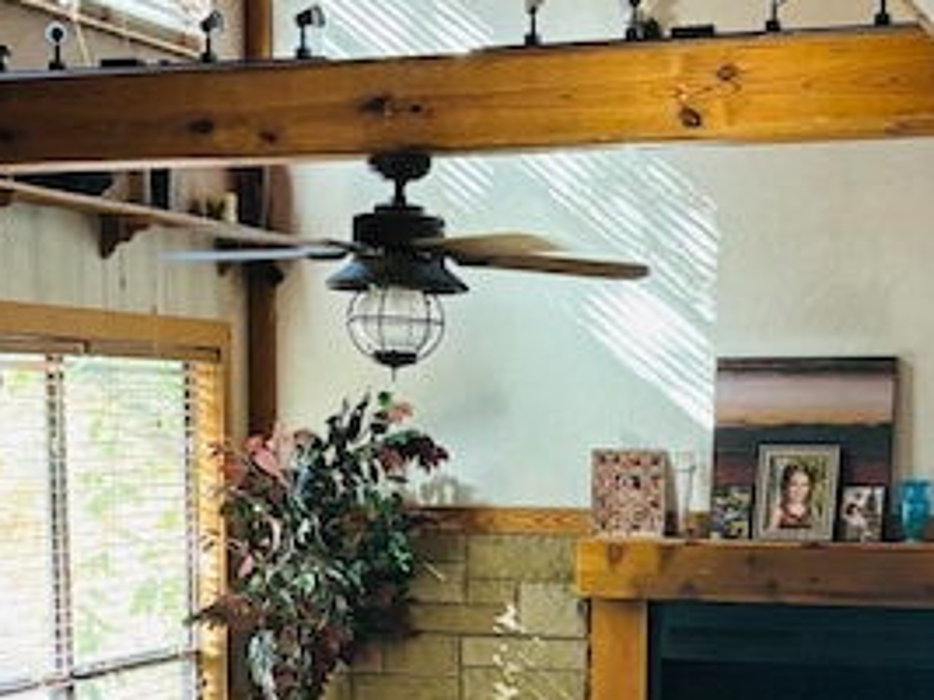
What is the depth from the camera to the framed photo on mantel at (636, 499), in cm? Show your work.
Edge pixels: (631, 449), (631, 538)
True size parallel to the image plane ≈ 30.3 cm
Size in the image = 538 − 449 = 89 px
Focal length ≈ 1930 px
Distance = focal length × true size / size in the image = 1930 × 30.3 / 89 = 657.1 cm
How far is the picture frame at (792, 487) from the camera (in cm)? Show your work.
Edge pixels: (796, 444), (796, 543)
True size parallel to the image plane ≈ 32.9 cm
Size in the image = 543 − 444 = 99 px
Distance = focal length × true size / size in the image = 1930 × 32.9 / 99 = 641.4 cm
